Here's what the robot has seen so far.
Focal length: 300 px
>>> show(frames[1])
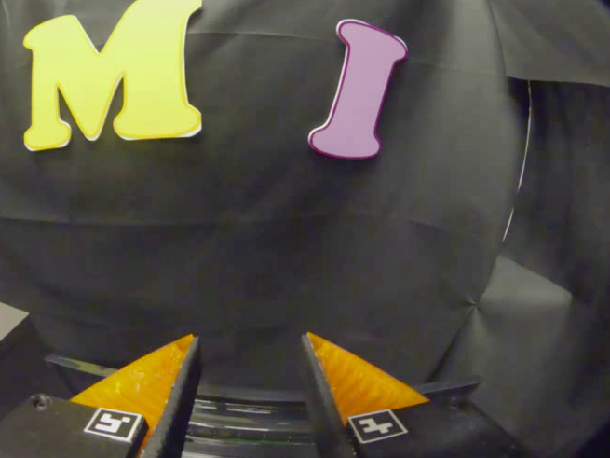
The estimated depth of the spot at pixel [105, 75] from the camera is 343 mm.
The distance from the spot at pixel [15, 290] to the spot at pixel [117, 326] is 323 mm.
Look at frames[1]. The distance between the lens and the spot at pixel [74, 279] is 503 mm.
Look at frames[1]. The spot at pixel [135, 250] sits 502 mm from the camera.
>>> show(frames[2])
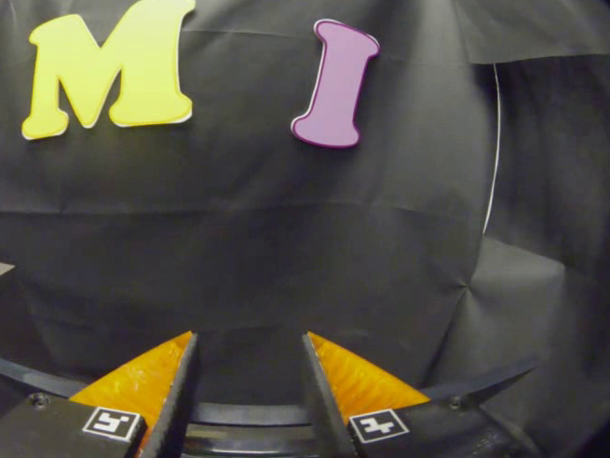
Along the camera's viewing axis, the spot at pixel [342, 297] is 653 mm out.
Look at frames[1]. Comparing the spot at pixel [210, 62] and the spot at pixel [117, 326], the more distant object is the spot at pixel [117, 326].
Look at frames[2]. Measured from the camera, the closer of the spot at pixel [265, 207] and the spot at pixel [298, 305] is the spot at pixel [265, 207].
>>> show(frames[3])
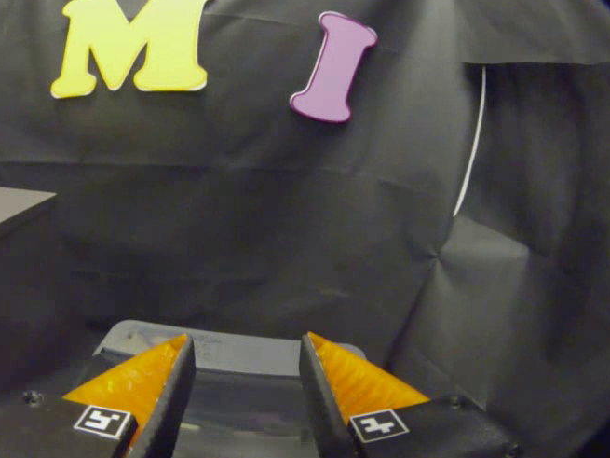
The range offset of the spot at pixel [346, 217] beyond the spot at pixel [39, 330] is 473 mm.
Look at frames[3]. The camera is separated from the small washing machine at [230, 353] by 340 mm.
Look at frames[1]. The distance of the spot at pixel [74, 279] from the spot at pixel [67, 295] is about 71 mm.
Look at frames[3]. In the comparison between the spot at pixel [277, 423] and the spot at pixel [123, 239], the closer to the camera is the spot at pixel [277, 423].
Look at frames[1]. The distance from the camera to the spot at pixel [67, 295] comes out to 516 mm.
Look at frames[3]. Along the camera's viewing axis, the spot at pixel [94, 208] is 567 mm out.
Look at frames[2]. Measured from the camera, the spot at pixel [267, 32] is 423 mm away.
